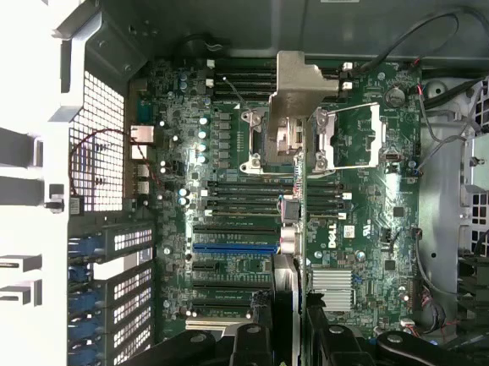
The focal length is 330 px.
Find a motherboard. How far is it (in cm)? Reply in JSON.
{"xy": [224, 198], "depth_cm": 36.1}
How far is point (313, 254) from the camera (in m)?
0.362
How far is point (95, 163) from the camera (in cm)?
27.5
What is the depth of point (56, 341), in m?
0.215
